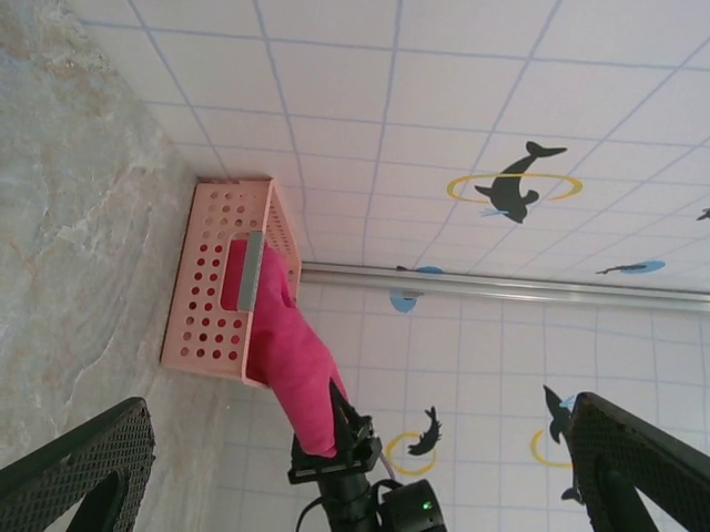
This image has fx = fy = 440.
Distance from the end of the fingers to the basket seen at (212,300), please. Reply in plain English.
It measures 34.7 centimeters.

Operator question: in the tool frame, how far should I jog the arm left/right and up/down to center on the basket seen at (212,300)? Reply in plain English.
Shift 13.9 centimeters to the left and 14.1 centimeters down.

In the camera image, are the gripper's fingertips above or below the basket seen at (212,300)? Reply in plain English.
In the camera image, the gripper's fingertips are below the basket seen at (212,300).

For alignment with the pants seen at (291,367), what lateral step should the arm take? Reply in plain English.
6.5 centimeters to the left or so.

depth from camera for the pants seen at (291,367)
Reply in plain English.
Close to 42.4 centimeters.

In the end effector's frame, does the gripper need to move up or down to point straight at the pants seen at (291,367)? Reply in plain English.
In the gripper's frame, the vertical direction toward the pants seen at (291,367) is down.

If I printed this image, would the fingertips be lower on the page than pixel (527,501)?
No.

